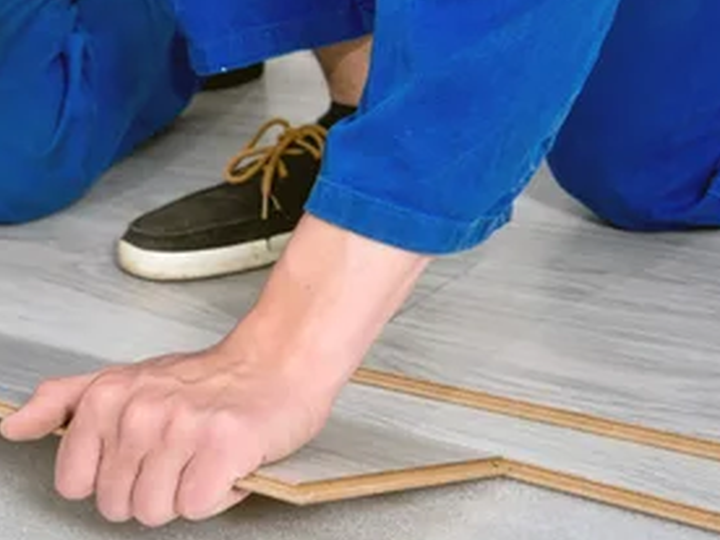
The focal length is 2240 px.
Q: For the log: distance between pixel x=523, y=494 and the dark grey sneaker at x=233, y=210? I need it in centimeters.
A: About 43 centimeters
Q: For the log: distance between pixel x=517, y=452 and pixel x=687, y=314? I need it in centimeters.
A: About 26 centimeters
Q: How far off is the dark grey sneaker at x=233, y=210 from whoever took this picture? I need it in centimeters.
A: About 180 centimeters
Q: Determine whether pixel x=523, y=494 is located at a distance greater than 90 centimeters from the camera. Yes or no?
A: Yes
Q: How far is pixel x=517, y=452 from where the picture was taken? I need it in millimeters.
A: About 1494 millimeters
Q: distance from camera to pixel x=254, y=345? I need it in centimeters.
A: About 140 centimeters
